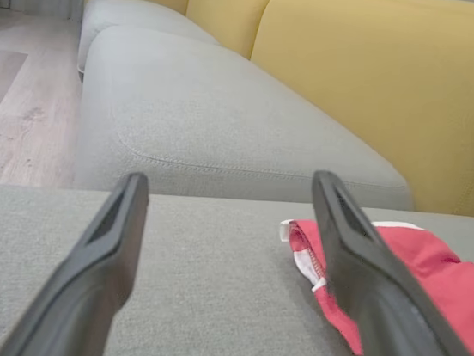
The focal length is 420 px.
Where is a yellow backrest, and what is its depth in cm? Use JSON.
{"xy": [472, 87], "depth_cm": 74.4}
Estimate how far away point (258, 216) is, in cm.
41.5
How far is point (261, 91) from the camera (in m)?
1.012
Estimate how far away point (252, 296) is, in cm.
28.8
